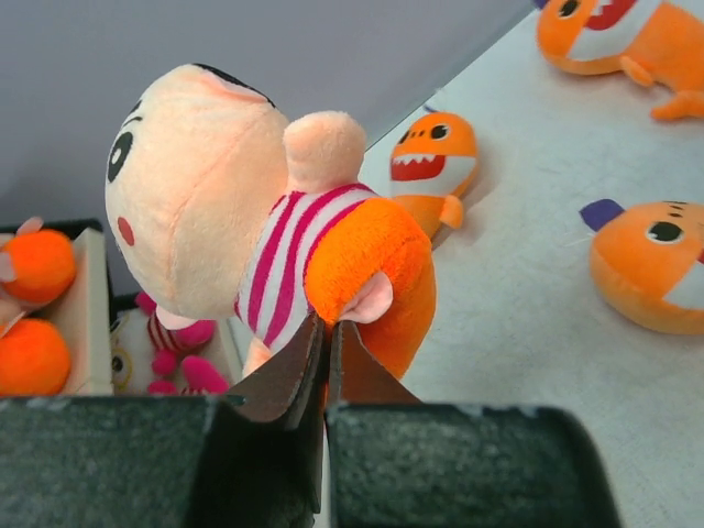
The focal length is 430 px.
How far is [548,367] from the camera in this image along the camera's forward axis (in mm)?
418

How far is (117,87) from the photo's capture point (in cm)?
51.9

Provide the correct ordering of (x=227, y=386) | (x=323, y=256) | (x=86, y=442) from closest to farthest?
(x=86, y=442), (x=323, y=256), (x=227, y=386)

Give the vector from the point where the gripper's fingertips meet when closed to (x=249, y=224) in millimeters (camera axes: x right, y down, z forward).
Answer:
(-33, -34, 13)

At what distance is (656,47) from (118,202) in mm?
549

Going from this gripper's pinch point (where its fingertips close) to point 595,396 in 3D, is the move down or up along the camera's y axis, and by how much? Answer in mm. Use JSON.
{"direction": "down", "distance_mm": 98}

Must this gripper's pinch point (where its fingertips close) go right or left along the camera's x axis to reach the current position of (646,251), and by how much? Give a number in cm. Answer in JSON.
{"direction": "right", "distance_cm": 23.7}

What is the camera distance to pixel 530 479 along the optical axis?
0.098 feet

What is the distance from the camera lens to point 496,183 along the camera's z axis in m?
0.543

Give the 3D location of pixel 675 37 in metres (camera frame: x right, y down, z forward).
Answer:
(0.339, -0.240, 0.445)

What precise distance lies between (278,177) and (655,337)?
1.264 ft

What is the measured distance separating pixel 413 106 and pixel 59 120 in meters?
0.492

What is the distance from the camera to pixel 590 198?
0.473 metres

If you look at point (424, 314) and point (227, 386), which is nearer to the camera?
point (424, 314)

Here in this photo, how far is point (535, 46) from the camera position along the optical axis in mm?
613

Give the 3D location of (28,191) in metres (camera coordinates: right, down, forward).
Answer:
(-0.422, -0.101, 0.561)

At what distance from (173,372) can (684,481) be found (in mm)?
579

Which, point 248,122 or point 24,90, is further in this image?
point 24,90

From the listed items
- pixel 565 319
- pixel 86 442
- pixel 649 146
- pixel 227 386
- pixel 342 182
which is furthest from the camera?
pixel 227 386

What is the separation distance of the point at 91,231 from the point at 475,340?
474 millimetres

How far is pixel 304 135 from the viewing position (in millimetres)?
143

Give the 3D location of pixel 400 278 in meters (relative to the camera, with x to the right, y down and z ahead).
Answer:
(0.017, 0.003, 0.142)

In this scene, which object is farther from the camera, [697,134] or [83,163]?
[83,163]

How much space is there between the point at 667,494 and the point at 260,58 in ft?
2.059

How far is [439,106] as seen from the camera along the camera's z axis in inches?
25.83

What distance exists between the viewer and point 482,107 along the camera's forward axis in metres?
0.611

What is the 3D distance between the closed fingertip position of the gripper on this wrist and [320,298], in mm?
20
